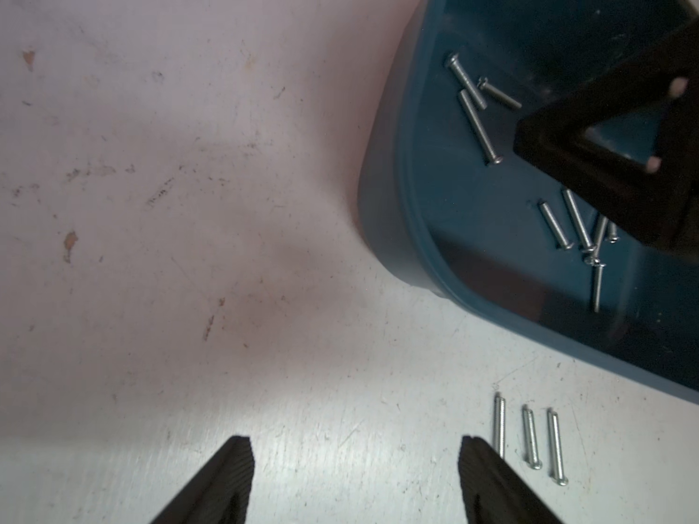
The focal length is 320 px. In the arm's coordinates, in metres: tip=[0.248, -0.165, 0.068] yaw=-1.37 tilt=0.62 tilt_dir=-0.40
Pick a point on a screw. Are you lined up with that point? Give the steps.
Screw: pixel (454, 65)
Where the gripper would land, going straight down: (306, 395)
Offset right in the image ≈ 0.078 m
Offset up in the image ≈ 0.161 m
Image right, in the arm's axes = (cos(yaw), sin(yaw)) = (cos(-1.37), sin(-1.37)) = (0.199, -0.980)
Image up, in the arm's axes = (-sin(yaw), cos(yaw)) = (0.980, 0.199)
Move = offset right × image right + offset up × image up = 0.078 × (0.199, -0.980) + 0.161 × (0.980, 0.199) = (0.173, -0.044) m
New position = tip + move = (0.248, -0.165) + (0.173, -0.044) = (0.421, -0.209) m
Distance to move = √(0.173² + (-0.044)²) = 0.179 m
Lined up (within 0.02 m)? 0.179 ≥ 0.02, so no
